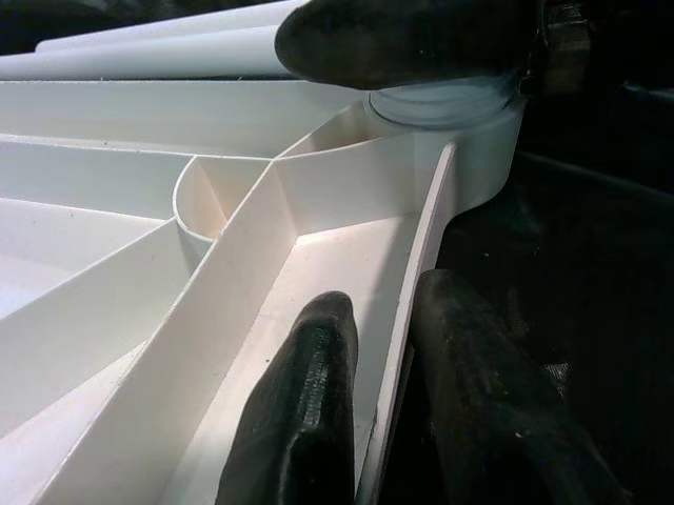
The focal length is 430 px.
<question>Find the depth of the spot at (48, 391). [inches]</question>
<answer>Approx. 5.1 inches.</answer>
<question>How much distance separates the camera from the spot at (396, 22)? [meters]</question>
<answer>Approx. 0.108 meters.</answer>
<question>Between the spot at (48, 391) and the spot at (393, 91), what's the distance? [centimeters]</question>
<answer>Approx. 14.1 centimeters.</answer>
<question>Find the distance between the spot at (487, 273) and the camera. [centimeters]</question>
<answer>Approx. 12.7 centimeters.</answer>
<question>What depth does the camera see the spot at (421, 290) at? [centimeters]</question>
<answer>Approx. 9.0 centimeters.</answer>
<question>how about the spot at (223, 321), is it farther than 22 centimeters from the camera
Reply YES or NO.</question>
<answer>NO.</answer>
